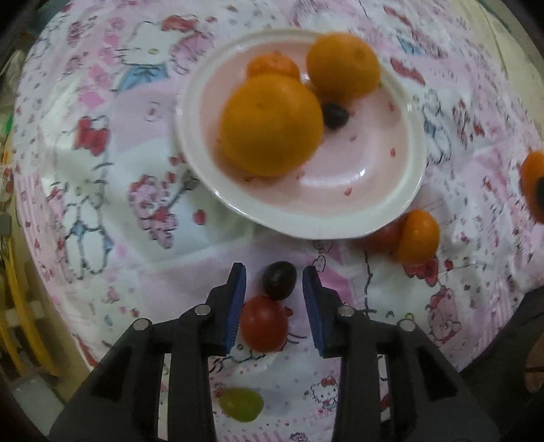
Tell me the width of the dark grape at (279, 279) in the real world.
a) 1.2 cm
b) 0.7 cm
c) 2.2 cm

c) 2.2 cm

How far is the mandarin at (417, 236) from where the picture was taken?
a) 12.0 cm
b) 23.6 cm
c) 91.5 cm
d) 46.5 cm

a) 12.0 cm

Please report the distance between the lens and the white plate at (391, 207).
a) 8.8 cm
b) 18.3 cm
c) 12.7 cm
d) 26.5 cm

c) 12.7 cm

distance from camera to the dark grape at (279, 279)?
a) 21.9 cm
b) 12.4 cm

b) 12.4 cm

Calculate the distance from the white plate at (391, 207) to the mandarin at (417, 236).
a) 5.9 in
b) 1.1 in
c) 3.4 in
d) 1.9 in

b) 1.1 in

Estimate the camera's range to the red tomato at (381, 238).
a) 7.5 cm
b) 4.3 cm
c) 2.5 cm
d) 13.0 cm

d) 13.0 cm

